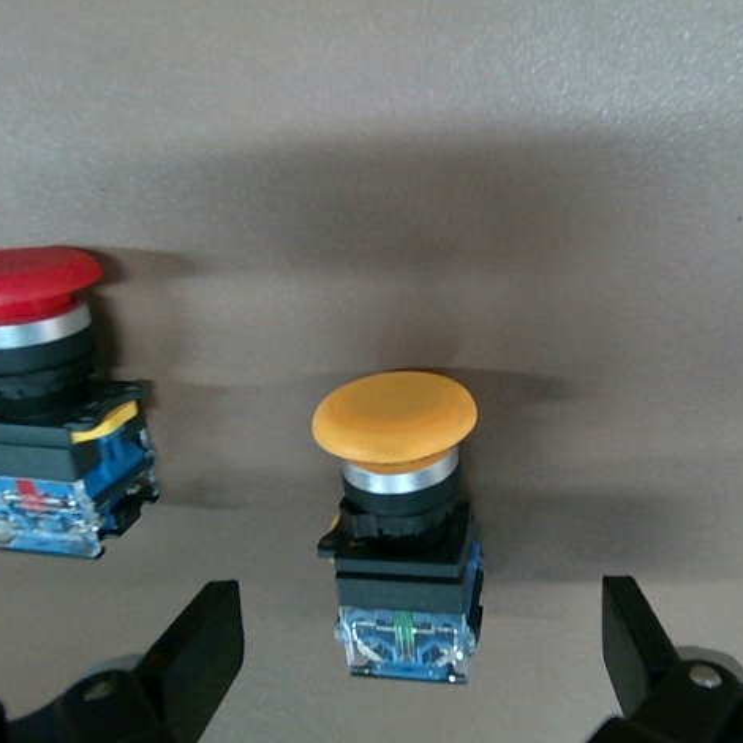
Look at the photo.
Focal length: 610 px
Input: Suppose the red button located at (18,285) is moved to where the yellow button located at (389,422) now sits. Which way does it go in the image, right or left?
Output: right
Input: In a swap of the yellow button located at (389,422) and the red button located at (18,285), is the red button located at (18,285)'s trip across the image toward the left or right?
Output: right
